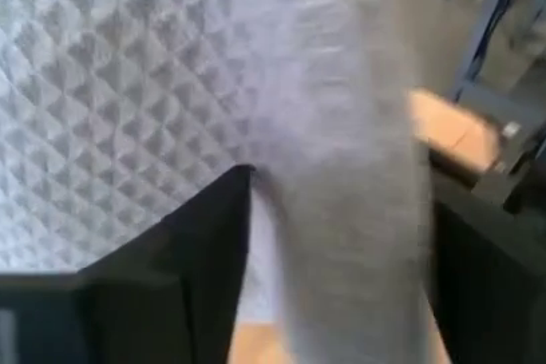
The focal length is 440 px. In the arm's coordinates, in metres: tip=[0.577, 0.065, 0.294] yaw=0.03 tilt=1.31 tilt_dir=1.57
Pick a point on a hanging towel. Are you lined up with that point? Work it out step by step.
Hanging towel: pixel (339, 217)
Where the gripper would land if lowered vertically: (317, 198)
Offset right in the picture ≈ 0.000 m
Offset up in the picture ≈ -0.017 m
Picture right, in the arm's axes = (cos(yaw), sin(yaw)) = (cos(0.03), sin(0.03)) = (1.000, 0.030)
Picture up, in the arm's axes = (-sin(yaw), cos(yaw)) = (-0.030, 1.000)
Move = offset right × picture right + offset up × picture up = 0.000 × (1.000, 0.030) + (-0.017) × (-0.030, 1.000) = (0.001, -0.017) m
Target = tip + move = (0.577, 0.065) + (0.001, -0.017) = (0.578, 0.048) m
Length of the move = √(0.001² + (-0.017)²) = 0.017 m
Lined up (within 0.02 m)? 0.017 < 0.02, so yes
